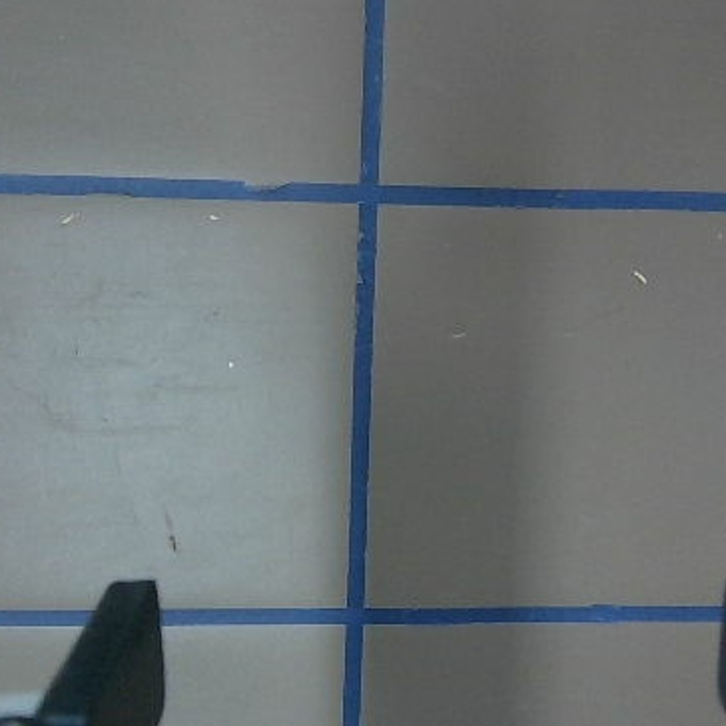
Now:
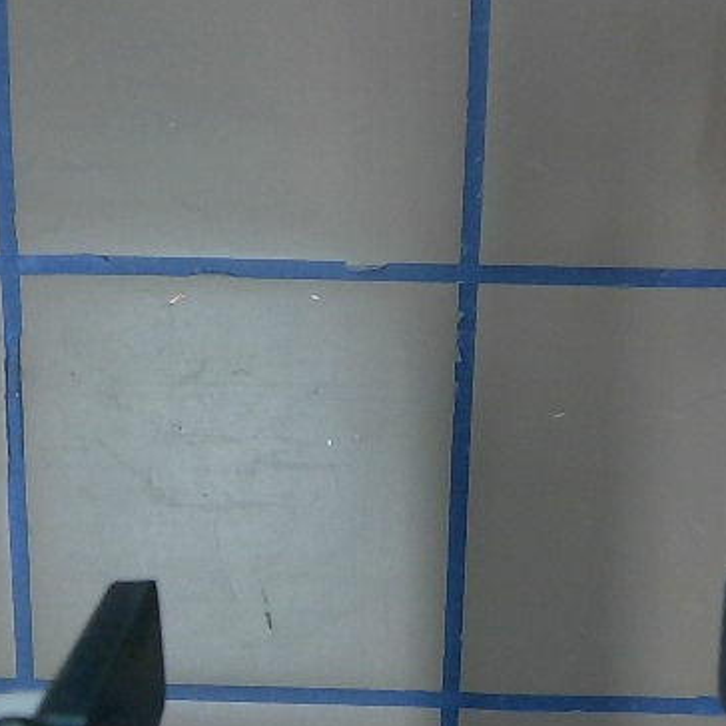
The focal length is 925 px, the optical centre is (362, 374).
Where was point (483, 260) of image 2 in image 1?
[383, 180]
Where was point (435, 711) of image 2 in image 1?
[341, 627]
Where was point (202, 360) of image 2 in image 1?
[98, 282]
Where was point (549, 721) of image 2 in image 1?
[451, 633]
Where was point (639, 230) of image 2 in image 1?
[535, 150]
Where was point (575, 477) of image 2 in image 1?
[474, 396]
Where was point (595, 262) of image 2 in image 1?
[493, 182]
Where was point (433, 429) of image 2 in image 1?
[335, 351]
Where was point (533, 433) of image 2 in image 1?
[433, 354]
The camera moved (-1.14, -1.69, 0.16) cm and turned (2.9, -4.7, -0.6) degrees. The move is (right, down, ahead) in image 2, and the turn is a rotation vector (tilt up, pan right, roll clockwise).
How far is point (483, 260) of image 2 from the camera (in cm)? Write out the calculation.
In image 1: (383, 180)
Lens distortion: small
Corrected for the turn = (383, 180) rotated by (-2.9, 4.7, 0.6) degrees = (460, 228)
Parallax in y = 228 − 260 = -32 px
Pixels from centre = 228 − 374 = -146 px
Depth = (focal length × move down − pixels from centre × move ahead) / parallax = (925 × (-1.69) − (-146) × 0.16) / (-32) = (-1563.25 − (-23.36)) / (-32) = -1539.89 / (-32) = 48.1 cm
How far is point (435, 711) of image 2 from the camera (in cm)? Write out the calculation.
In image 1: (341, 627)
Lens distortion: small
Corrected for the turn = (341, 627) rotated by (-2.9, 4.7, 0.6) degrees = (414, 679)
Parallax in y = 679 − 711 = -32 px
Pixels from centre = 679 − 374 = 305 px
Depth = (focal length × move down − pixels from centre × move ahead) / parallax = (925 × (-1.69) − 305 × 0.16) / (-32) = (-1563.25 − 48.8) / (-32) = -1612.05 / (-32) = 50.4 cm
